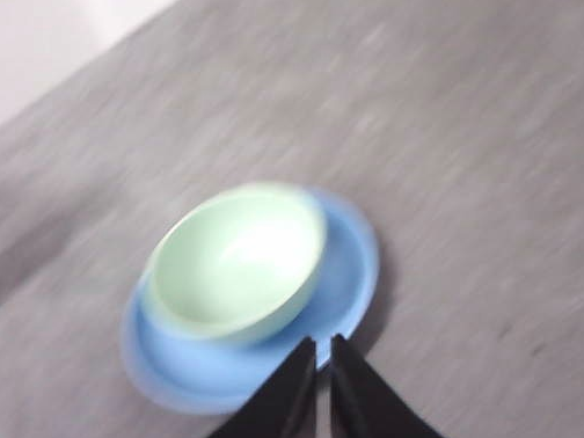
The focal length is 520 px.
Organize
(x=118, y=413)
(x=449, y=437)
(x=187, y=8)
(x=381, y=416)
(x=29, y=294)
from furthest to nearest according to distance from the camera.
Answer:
(x=187, y=8)
(x=29, y=294)
(x=118, y=413)
(x=449, y=437)
(x=381, y=416)

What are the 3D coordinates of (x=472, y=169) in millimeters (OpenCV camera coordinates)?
(162, -44, 463)

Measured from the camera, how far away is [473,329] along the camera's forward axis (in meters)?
0.356

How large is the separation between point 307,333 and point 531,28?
448 millimetres

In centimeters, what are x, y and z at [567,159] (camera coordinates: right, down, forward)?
(23.6, -5.1, 43.9)

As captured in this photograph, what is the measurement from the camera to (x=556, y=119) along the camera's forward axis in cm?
47.5

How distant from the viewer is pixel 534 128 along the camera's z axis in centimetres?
47.6

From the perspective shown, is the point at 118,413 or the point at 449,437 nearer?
the point at 449,437

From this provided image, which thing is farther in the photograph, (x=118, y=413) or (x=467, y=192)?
(x=467, y=192)

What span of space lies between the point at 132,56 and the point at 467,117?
1.771ft

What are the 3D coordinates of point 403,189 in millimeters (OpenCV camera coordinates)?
(101, -27, 469)

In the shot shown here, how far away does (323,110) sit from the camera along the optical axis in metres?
0.588

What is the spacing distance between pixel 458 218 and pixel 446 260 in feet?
0.149

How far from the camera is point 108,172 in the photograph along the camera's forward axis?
620 millimetres

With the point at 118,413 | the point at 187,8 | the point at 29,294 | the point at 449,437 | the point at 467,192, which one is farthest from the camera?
the point at 187,8

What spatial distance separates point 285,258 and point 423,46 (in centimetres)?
34.7

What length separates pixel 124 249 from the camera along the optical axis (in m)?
0.517

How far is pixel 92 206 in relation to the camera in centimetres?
58.1

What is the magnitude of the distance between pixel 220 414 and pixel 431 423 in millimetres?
145

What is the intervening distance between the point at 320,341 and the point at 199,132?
0.339 metres

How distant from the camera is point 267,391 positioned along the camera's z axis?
0.309 feet

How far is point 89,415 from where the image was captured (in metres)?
0.398

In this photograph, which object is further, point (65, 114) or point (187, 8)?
point (187, 8)
